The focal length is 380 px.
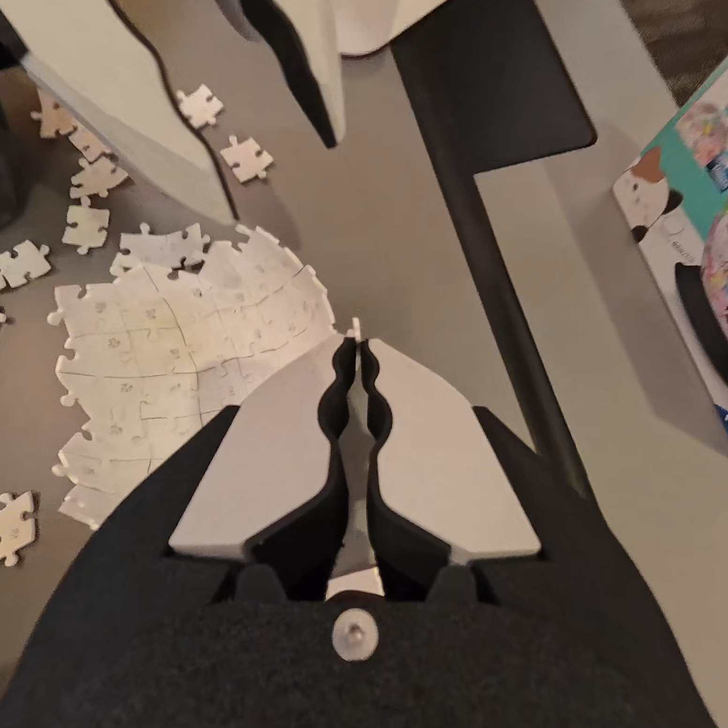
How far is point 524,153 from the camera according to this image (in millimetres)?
268

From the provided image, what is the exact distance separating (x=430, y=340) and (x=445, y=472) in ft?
0.54

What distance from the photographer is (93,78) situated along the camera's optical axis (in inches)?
3.57

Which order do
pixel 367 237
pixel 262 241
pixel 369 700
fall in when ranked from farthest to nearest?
pixel 367 237 > pixel 262 241 > pixel 369 700

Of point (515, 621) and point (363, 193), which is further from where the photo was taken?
point (363, 193)

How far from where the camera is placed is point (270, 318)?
20.0 cm

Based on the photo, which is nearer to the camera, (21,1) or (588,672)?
(588,672)

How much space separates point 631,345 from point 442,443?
21.2 cm

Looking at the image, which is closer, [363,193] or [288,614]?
[288,614]

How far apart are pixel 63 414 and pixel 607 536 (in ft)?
0.90

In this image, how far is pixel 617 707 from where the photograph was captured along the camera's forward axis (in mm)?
43

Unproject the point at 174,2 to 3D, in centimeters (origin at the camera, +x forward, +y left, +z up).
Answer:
(30.3, 14.9, 28.5)

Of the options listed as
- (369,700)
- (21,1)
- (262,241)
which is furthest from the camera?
(262,241)

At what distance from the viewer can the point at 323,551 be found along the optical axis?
7.2 cm

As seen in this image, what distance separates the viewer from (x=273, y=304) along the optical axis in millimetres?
194

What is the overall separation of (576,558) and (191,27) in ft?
1.34

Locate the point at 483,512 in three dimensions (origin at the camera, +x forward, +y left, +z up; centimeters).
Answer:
(6.9, -2.2, -2.7)

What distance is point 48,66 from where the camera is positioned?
86mm

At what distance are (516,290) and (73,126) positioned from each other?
33.0 centimetres

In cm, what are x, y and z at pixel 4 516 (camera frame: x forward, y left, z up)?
(20.9, 20.3, -8.6)

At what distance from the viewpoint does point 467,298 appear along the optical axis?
9.57 inches

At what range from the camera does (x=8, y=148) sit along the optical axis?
0.886 feet

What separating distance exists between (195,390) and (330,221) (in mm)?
140
